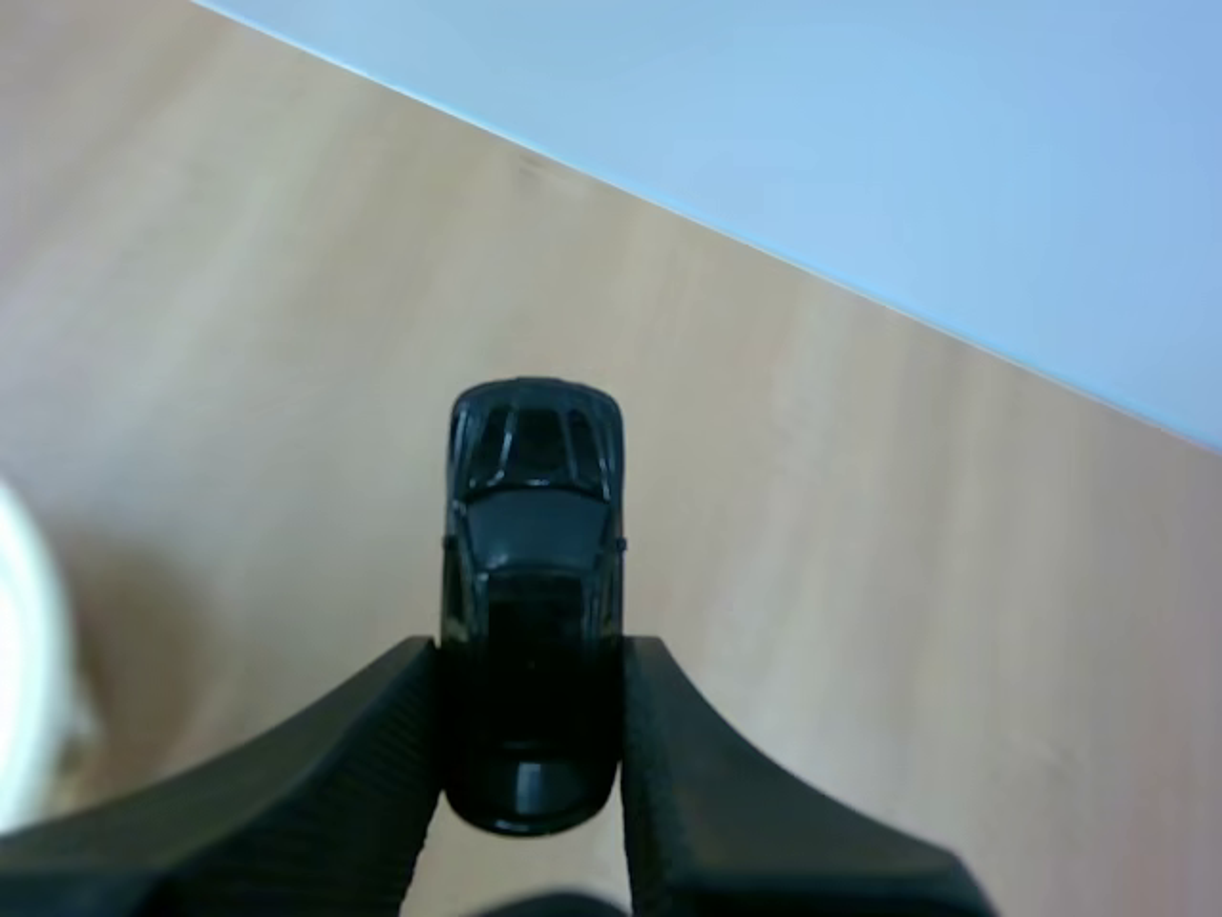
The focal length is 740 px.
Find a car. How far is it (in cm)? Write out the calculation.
Position in the image: (537, 518)
Edge pixels: (526, 834), (539, 380)
Apparent span = √((539 - 526)² + (834 - 380)²) = 454 px
Physical span ≈ 6.6 cm
Depth = focal length · physical span / apparent span = 740 · 6.6 / 454 = 10.8 cm
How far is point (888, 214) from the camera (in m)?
0.288
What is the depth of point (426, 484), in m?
0.259
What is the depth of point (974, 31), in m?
0.218
